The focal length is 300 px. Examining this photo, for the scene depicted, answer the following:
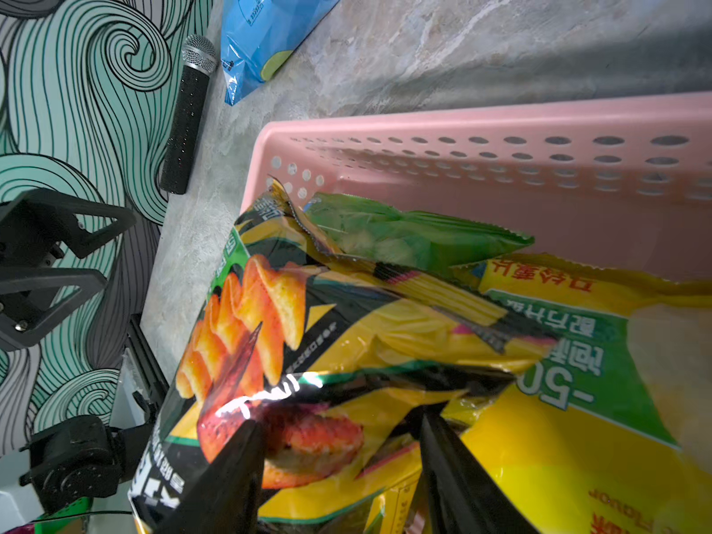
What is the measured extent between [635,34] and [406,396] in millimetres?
197

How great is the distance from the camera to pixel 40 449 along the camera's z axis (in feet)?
1.099

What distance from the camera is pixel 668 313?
10.1 cm

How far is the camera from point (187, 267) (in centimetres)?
46.9

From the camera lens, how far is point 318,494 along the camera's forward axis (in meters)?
0.090

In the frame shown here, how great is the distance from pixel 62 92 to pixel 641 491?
2.375 feet

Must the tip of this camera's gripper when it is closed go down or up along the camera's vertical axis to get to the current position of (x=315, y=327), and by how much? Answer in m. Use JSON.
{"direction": "up", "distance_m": 0.033}

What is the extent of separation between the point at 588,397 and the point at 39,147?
0.707 m

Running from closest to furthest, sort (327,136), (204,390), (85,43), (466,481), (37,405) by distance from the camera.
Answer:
(466,481)
(204,390)
(327,136)
(85,43)
(37,405)

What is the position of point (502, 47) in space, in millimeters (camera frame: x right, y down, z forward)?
(90, -126, 190)

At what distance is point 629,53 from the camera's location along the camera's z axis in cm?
15.5

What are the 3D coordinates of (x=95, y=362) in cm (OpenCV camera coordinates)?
(-55.4, 18.9, 60.0)

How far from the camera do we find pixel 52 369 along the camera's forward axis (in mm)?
550

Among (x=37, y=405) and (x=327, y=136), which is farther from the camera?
(x=37, y=405)

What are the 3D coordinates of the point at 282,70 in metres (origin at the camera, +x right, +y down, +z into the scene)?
(-0.083, -0.203, 0.326)

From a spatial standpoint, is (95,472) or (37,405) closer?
(95,472)

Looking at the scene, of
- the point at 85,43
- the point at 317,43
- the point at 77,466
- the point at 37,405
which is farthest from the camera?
the point at 37,405

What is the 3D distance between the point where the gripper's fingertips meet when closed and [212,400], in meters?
0.044

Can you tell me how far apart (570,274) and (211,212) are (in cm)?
43.6

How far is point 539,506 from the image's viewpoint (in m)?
0.103

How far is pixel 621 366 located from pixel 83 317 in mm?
778

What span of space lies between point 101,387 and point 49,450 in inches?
13.99

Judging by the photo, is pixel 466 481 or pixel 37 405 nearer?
pixel 466 481

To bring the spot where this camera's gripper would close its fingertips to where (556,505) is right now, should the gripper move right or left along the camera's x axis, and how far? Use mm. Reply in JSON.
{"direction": "right", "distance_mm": 69}

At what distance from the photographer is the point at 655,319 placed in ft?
0.334

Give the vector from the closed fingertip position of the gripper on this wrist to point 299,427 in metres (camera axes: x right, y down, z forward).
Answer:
(-0.011, -0.006, -0.009)

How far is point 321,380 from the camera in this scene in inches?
3.20
